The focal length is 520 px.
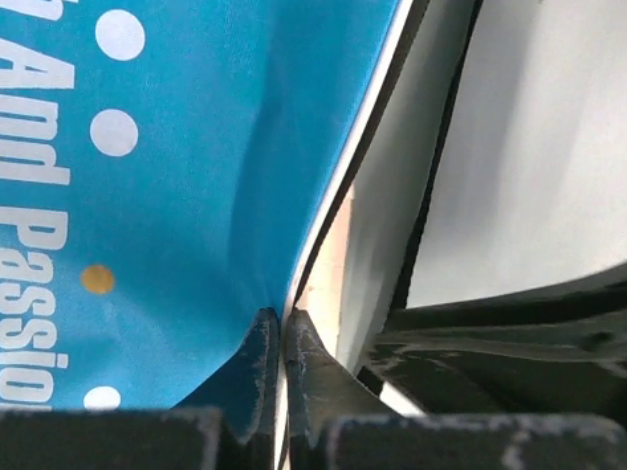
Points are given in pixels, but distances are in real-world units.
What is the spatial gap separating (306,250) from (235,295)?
0.99 inches

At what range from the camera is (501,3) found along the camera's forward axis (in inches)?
8.26

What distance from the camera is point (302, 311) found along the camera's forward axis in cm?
14.5

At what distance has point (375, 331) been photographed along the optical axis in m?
0.229

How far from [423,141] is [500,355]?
0.092m

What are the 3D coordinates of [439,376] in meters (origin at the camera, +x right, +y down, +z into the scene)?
(0.043, 0.049, 0.177)

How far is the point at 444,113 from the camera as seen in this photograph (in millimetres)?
212

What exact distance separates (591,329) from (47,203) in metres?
0.161

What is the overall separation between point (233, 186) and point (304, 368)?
0.064 meters

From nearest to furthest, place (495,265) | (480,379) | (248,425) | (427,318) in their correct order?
(248,425) → (480,379) → (427,318) → (495,265)

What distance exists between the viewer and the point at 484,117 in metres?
0.220

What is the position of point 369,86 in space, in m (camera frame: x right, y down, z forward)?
(0.015, -0.041, 0.146)

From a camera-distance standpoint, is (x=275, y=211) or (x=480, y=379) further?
(x=480, y=379)

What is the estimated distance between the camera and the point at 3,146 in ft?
0.433

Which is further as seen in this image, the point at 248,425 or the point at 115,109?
the point at 115,109

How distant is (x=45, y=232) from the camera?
13.9 centimetres

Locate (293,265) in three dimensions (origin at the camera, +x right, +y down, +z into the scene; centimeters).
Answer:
(-0.6, 0.9, 14.8)

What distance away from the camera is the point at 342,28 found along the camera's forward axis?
142mm

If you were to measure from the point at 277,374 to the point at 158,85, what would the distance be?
3.28 inches

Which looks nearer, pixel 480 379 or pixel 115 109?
pixel 115 109

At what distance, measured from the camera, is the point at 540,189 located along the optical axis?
241 mm

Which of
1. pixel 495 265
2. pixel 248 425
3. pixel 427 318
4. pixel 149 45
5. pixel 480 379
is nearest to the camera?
pixel 248 425
